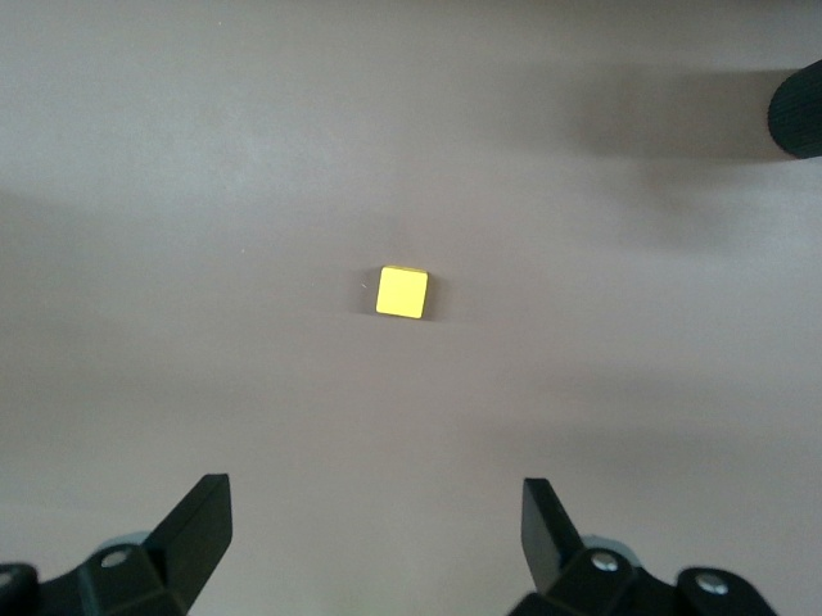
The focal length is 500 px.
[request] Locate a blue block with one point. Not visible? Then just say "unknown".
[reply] unknown
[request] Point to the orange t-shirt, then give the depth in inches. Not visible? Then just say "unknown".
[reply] unknown
